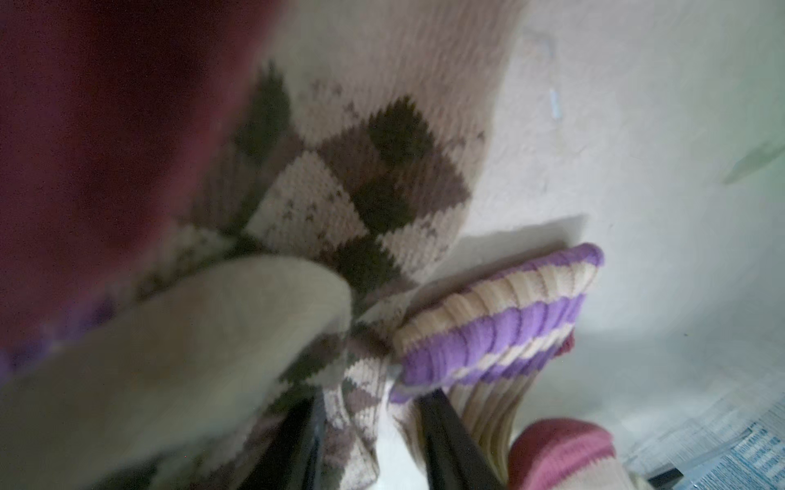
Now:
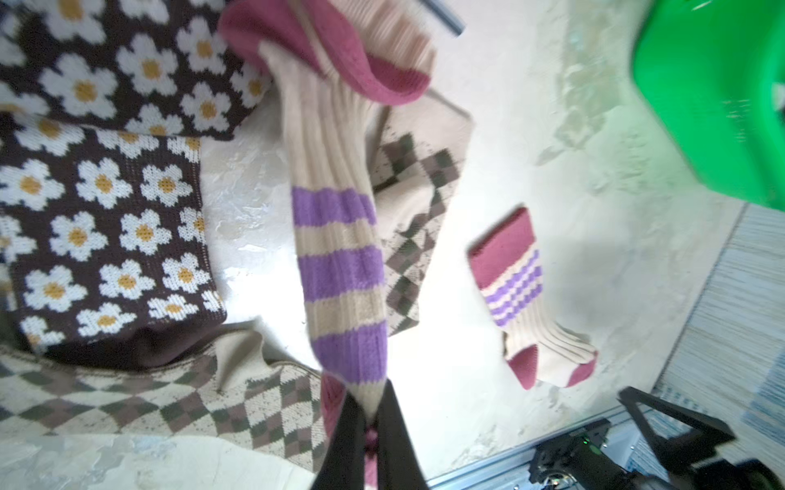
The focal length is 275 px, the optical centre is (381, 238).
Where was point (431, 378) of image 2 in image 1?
out of view
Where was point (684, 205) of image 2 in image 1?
out of view
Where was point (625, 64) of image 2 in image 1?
out of view
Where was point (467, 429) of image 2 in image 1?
out of view
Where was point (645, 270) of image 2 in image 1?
out of view
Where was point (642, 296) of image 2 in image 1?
out of view
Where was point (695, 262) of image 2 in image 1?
out of view
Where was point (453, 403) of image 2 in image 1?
out of view
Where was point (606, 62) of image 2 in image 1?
out of view
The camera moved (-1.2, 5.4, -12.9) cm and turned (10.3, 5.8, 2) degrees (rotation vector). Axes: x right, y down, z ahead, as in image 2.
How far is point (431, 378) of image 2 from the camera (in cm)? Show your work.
Match in image 1: out of view, so can't triangulate
Depth by eye ≈ 26.8 cm
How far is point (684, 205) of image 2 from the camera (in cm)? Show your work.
Match in image 1: out of view, so can't triangulate
Depth by eye ≈ 35.6 cm
